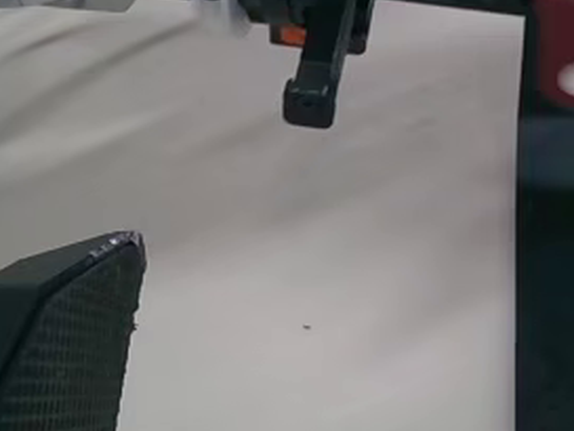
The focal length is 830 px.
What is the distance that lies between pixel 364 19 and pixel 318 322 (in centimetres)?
8.9

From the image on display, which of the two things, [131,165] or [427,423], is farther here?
[131,165]

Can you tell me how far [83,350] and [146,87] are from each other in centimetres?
25.6

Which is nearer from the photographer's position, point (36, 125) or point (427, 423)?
point (427, 423)

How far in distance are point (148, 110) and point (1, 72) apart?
75 millimetres

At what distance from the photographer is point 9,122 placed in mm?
327

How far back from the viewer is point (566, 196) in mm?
259

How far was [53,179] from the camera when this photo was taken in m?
0.302

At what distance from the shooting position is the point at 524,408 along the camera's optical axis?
0.710 feet

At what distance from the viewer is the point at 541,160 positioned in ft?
0.864

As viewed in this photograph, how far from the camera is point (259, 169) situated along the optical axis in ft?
0.953

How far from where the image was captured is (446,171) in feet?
0.914

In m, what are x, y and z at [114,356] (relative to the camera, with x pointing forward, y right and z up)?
(0.095, -0.019, -0.016)

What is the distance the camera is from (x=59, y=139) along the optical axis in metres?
0.316

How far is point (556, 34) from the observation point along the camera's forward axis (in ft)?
0.685

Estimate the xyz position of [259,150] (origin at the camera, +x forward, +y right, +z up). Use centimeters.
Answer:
(29.6, -1.0, 2.3)

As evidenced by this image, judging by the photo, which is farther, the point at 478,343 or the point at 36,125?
the point at 36,125

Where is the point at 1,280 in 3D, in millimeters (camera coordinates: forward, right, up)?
(80, -27, -6)

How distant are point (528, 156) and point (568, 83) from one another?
4.6cm

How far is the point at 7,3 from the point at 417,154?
0.139 m
